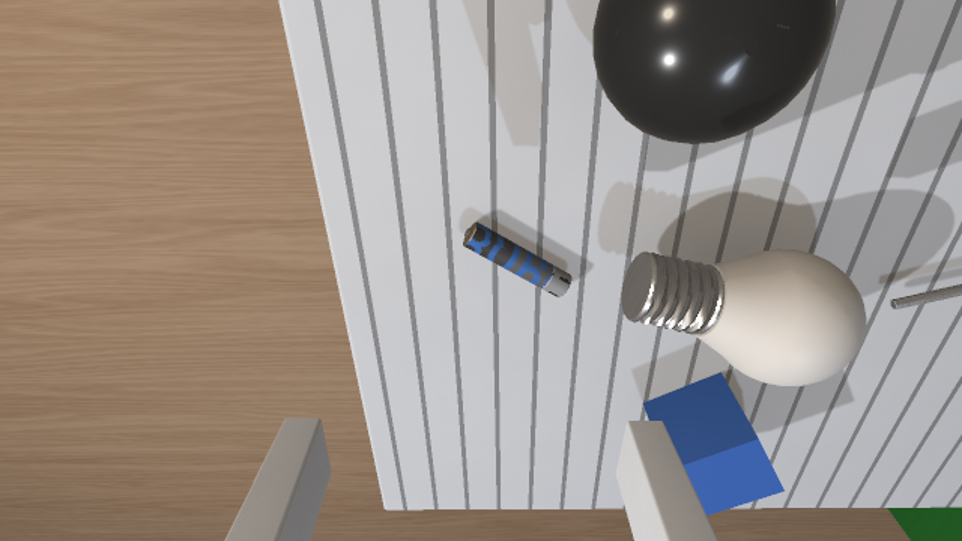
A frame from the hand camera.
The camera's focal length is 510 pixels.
- Compared with the jaws, is the ball at (707, 62) on the left or the right? Use a full sentence.
- Aligning the TCP with the ball at (707, 62) requires a shift to the right.
- How far ahead of the fingertips, along the gripper's axis, is the block at (716, 444)? (Unit: mm) Use a full sentence.
- The block at (716, 444) lies ahead of the gripper tips, along the gripper axis, by 58 mm.
- Relative to the gripper's current aim, how far over and up or down is the battery at (516, 259)? (Unit: mm) Use a full sentence.
- The horizontal and vertical correction to target the battery at (516, 259) is 15 mm to the right and 8 mm up.
- alignment move for the bulb at (755, 310)? (Unit: mm) Use a full sentence.
- Lining up the fingers on the bulb at (755, 310) means moving them 91 mm to the right and 6 mm up.
- Going 37 mm along the direction the fingers point: short of the point at (853, 60) still? Write 1 for yes and 0 for no.
- 1
- Can you confirm the jaws are lined up with the block at (716, 444) to within 50 mm? Write 1 for yes and 0 for no.
- 0
- The gripper tips — how far from the point at (674, 136)? (Unit: mm) Use a full sentence.
- The Euclidean distance from the gripper fingertips to the point at (674, 136) is 95 mm.
- Along the gripper's forward direction, how far do the fingertips have left to the battery at (516, 259)? (Unit: mm) Use a full sentence.
- Depth-wise, along the approach, the battery at (516, 259) lies in front of the fingers by 81 mm.
